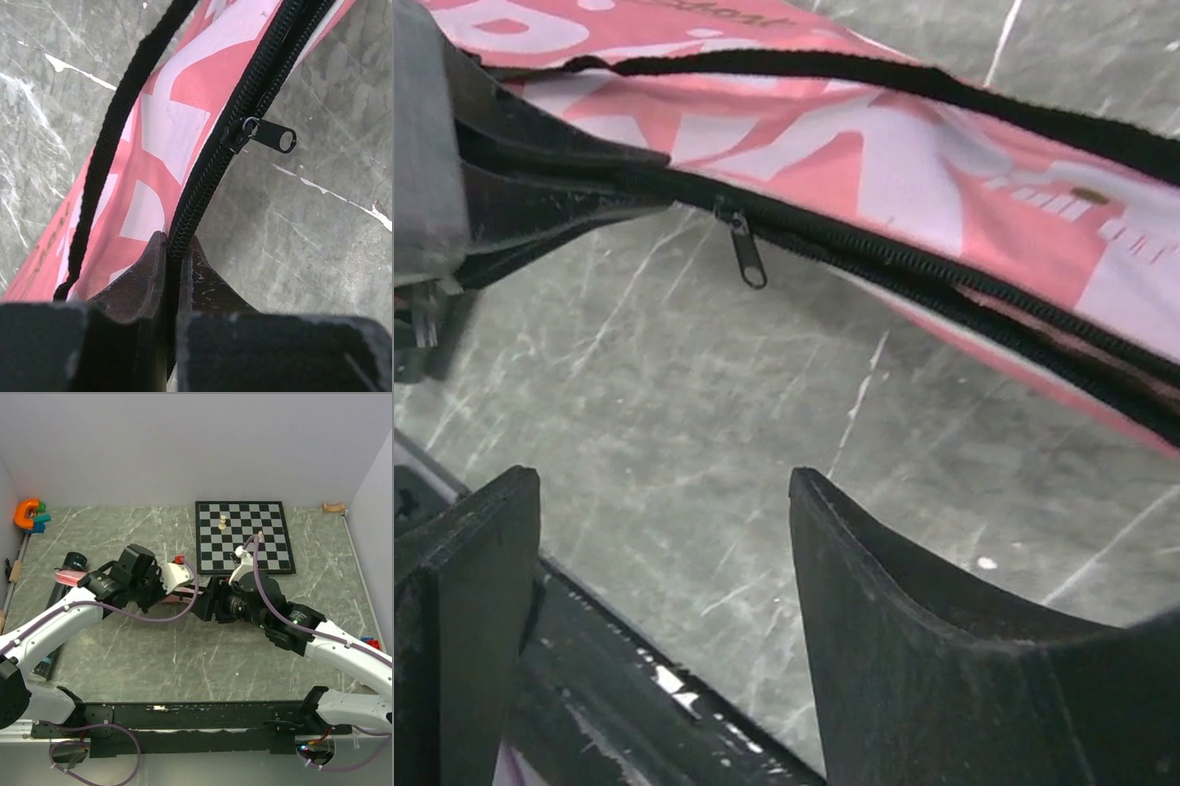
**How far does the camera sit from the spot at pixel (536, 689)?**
Looks like 17.8 inches.

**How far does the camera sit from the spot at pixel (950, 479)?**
Looks like 13.3 inches.

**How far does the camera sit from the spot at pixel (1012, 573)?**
Looks like 12.7 inches.

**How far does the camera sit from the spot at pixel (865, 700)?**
Looks like 3.4 inches.

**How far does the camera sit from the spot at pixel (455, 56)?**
Looks like 6.1 inches.

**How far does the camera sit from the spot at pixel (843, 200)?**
Looks like 8.1 inches.

